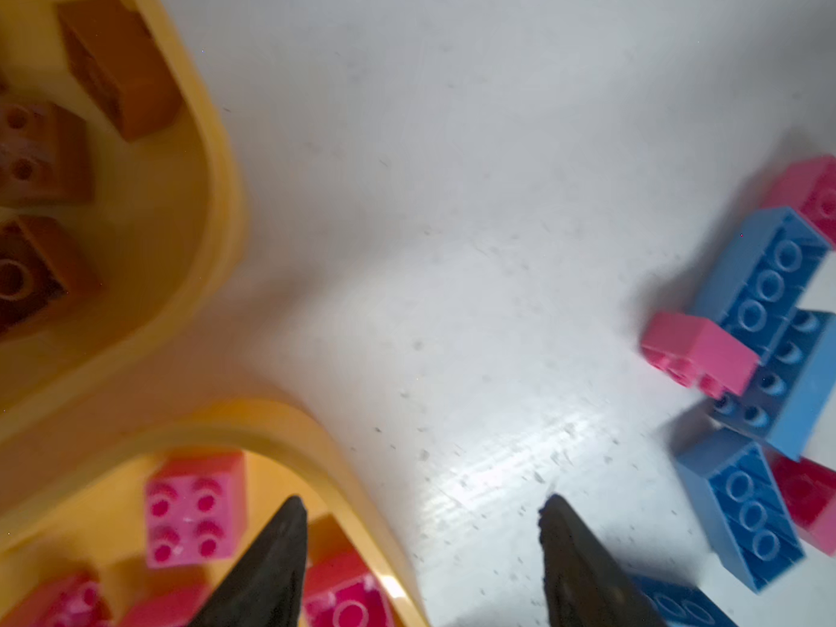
Input: The arm must reach the small brown lego located at (x=116, y=61), starting from the blue lego located at (x=776, y=411); which direction across the image is that, right or left?
Output: Left.
Input: Suppose the small brown lego located at (x=116, y=61) is centered in the frame; which way should the camera turn to center the blue brick located at (x=724, y=469) instead, right or left?
Output: Right.
Input: Which side of the blue brick located at (x=724, y=469) needs a block so the pink lego located at (x=197, y=492) can't slide sideways into it, right or left, from the camera's view?
Output: Left.
Input: I want to add a text label beside the blue lego located at (x=776, y=411) on its side away from the gripper. Should it go to the left or right of the blue lego located at (x=776, y=411)?
Output: Right.
Input: If the camera were level and pointing due south, would the pink lego located at (x=197, y=492) be toward the east or west?
Output: East.
